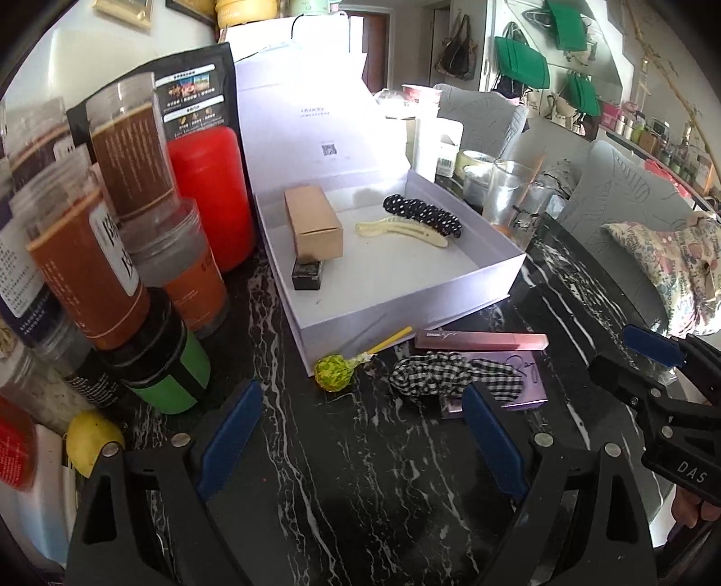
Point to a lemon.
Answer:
[92, 441]

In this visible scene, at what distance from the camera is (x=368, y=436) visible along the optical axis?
17.9cm

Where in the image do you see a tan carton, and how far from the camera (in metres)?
(313, 221), 0.250 metres

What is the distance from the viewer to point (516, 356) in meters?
0.205

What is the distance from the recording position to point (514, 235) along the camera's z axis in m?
0.297

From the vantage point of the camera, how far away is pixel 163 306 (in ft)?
0.503

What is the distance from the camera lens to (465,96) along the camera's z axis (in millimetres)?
667

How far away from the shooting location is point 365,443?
6.90 inches

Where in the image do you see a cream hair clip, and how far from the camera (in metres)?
(403, 231), 0.331 metres

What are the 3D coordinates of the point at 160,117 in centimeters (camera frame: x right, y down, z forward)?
(-14.8, -14.0, 12.9)

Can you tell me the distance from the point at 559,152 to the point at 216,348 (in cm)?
250.4

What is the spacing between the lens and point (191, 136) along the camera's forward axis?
20.3 cm

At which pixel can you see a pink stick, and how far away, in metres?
(482, 340), 0.221 metres

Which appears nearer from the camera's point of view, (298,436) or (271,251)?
(298,436)

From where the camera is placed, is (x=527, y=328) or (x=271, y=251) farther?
(x=527, y=328)

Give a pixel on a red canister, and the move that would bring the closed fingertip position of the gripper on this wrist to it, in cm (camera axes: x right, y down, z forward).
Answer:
(207, 194), offset (-14.1, -13.8, 8.5)

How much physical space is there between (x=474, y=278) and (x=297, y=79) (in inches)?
16.84

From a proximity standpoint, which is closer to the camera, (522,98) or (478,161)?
(478,161)

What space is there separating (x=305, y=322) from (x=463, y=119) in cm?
83.4

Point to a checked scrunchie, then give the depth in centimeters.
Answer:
[446,374], 17.1 centimeters

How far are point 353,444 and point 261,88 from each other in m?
0.499

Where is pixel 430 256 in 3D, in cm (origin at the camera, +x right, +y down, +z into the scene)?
(8.2, -5.6, 31.0)

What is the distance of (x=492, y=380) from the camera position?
16.5cm
